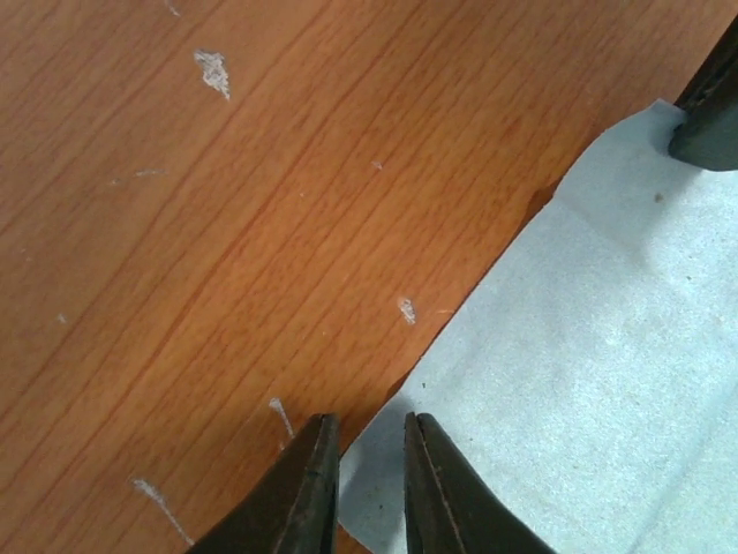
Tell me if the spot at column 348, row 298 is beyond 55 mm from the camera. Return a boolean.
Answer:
True
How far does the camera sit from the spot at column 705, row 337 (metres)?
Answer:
Roughly 0.105 m.
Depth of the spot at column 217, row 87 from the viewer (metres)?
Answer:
Roughly 0.104 m.
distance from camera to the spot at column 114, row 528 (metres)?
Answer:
Roughly 0.094 m.
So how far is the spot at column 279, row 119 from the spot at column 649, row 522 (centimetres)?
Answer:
Roughly 12.4 cm.
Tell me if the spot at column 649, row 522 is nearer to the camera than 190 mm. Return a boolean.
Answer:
True
